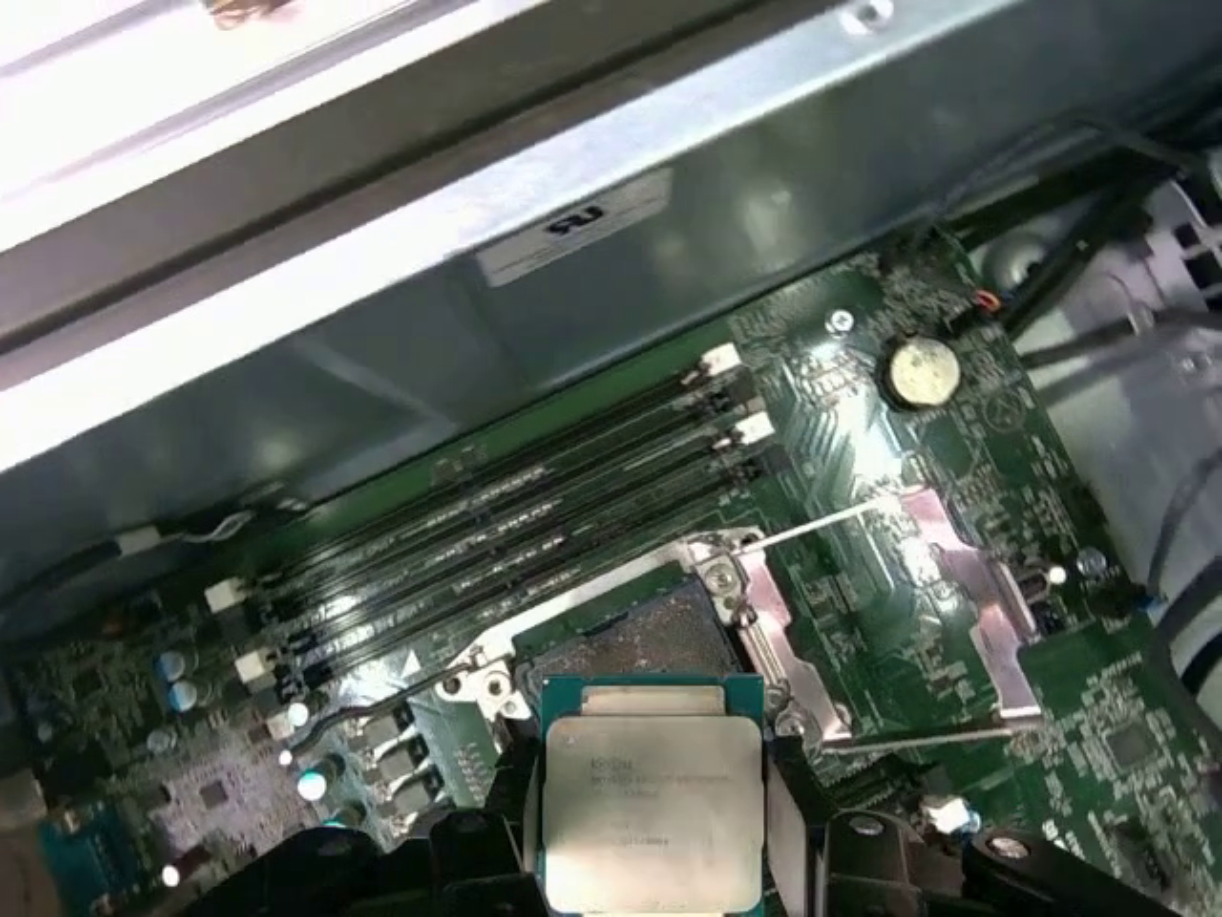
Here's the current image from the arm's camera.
Q: In the photo, is the round coin battery further right or further left than the cpu?
A: right
Q: In camera depth, does carrying the cpu to the round coin battery take it farther from the lens or closer to the lens?
A: farther
Q: Which way must the plate at <955, 575> move to be centred horizontally in the photo, right or left?
A: left
Q: Is the round coin battery under 2 inches wide?
A: yes
Q: With the plate at <955, 575> as the goal, is the required motion of the open socket to the left or to the right in the image?
A: right
Q: In image coordinates, must the round coin battery move up or down to reach the open socket?
A: down
